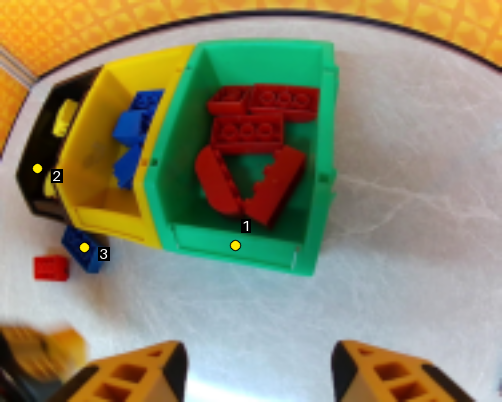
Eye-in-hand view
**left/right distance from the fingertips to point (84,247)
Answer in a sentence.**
My estimate is 7.2 in to the left.

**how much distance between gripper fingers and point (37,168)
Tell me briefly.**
Around 13.9 in, I'd say.

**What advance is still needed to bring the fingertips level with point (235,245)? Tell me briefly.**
Close to 3.8 in.

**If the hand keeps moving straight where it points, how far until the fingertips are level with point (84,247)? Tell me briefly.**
Estimated 5.4 in.

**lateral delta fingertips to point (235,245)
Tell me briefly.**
Best guess: 0.6 in to the left.

